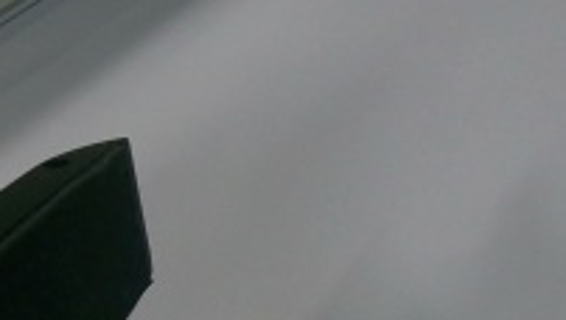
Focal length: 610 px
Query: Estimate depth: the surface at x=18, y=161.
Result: 182 mm from the camera.
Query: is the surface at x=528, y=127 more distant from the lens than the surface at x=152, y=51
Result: No
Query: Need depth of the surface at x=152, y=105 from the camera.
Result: The depth is 186 mm.
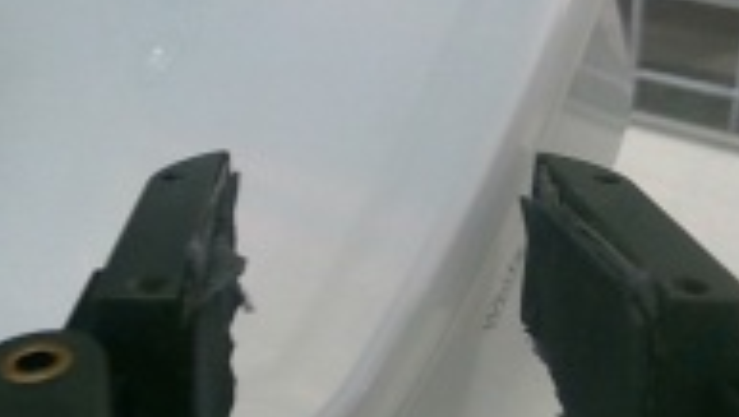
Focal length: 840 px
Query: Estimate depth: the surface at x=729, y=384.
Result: 75 mm from the camera.
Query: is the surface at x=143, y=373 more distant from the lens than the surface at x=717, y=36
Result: No
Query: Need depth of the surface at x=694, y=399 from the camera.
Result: The depth is 76 mm.
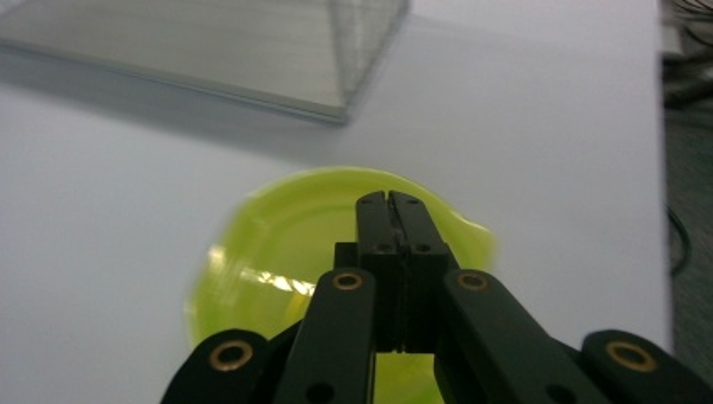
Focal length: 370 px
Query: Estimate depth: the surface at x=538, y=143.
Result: 248 mm from the camera.
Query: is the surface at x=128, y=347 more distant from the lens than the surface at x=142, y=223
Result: No
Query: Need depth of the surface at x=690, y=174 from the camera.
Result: The depth is 835 mm.
